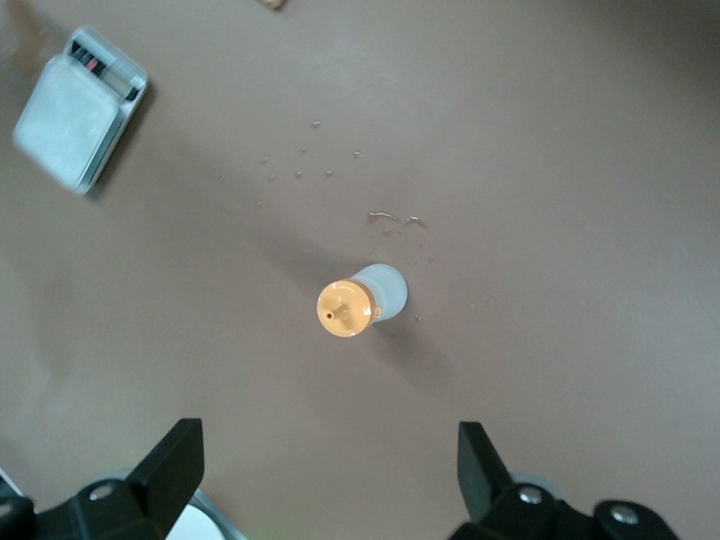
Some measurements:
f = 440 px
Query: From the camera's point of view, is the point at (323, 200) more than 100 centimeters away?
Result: Nope
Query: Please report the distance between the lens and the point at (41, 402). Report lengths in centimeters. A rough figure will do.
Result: It's 72 centimeters away.
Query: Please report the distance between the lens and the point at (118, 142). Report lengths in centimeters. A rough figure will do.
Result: Approximately 65 centimeters.
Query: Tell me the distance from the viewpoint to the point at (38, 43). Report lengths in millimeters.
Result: About 672 millimeters from the camera.
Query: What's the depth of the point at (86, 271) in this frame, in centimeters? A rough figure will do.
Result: Roughly 68 centimeters.
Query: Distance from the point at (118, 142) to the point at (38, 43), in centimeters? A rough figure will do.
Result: Approximately 21 centimeters.
